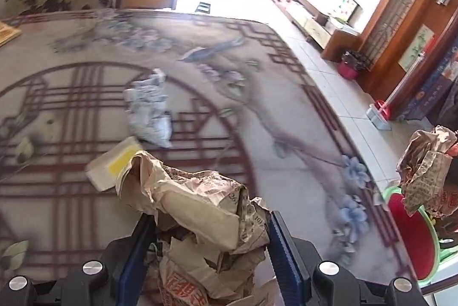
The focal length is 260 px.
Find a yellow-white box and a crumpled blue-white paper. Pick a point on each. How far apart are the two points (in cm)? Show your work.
Yellow-white box: pixel (111, 164), depth ≈ 24.6 cm
Crumpled blue-white paper: pixel (149, 109), depth ≈ 29.6 cm
Difference in the image plane ≈ 6.8 cm
Depth difference = 29.6 - 24.6 = 5.0 cm
Straight-line distance = √(difference in the image plane² + depth difference²) = √(6.8² + 5.0²) = 8.4 cm
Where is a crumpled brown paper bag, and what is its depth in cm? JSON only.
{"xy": [198, 207], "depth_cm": 9.4}
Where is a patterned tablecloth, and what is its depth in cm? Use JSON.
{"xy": [40, 207], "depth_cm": 23.9}
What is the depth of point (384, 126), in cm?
188.2
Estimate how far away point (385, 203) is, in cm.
36.4
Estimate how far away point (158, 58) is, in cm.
44.3
